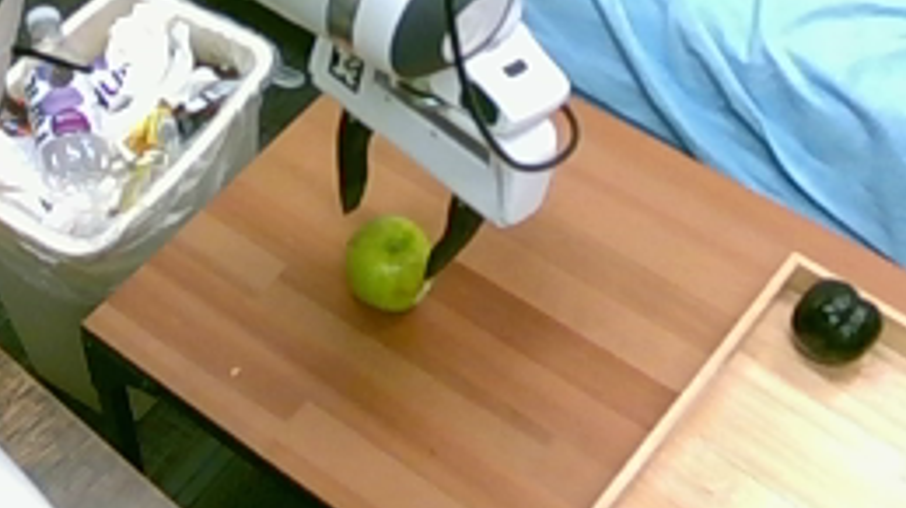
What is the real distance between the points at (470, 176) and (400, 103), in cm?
7.2
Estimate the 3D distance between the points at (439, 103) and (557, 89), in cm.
8.4
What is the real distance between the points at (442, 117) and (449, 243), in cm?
10.7
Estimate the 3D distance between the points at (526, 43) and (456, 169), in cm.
10.2
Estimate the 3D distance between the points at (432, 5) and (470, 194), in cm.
23.0
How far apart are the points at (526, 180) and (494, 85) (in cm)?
7.2
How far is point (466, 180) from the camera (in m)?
0.953
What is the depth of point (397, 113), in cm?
98.1
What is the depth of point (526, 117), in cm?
88.8
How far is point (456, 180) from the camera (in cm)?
96.2
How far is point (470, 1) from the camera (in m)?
0.784
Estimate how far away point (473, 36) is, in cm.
80.8
